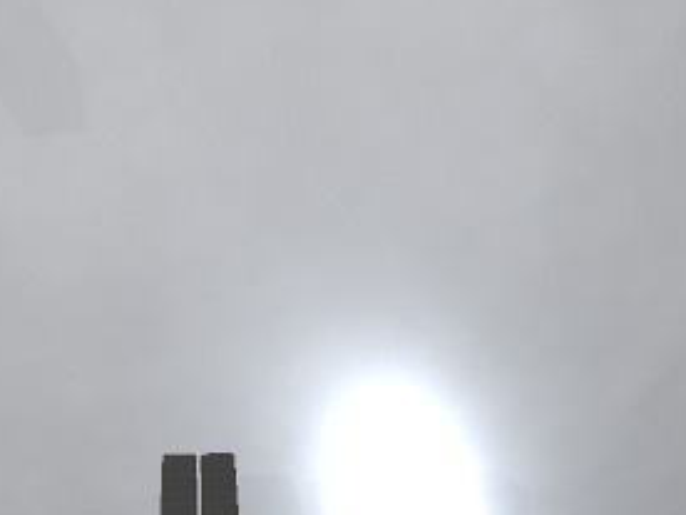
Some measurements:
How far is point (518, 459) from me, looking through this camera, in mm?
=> ~223 mm
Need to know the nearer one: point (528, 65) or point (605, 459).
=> point (528, 65)
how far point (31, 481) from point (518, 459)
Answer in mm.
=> ~166 mm
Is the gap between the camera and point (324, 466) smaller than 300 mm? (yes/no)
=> yes
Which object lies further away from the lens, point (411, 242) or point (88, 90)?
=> point (411, 242)
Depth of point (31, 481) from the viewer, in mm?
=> ~182 mm
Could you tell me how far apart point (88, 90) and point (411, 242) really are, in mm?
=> ~87 mm
